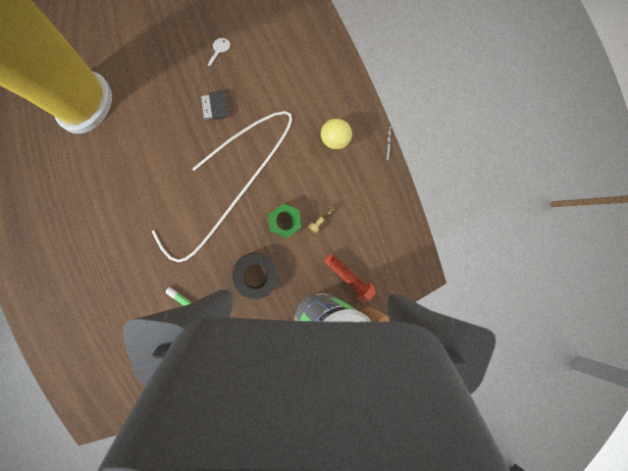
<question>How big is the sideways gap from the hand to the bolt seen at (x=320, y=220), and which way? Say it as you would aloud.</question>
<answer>Right: one centimetre</answer>
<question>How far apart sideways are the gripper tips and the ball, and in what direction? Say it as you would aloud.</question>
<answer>Right: three centimetres</answer>
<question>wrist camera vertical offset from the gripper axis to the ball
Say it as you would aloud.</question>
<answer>Up: seven centimetres</answer>
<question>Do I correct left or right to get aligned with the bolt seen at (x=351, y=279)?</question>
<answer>Right</answer>
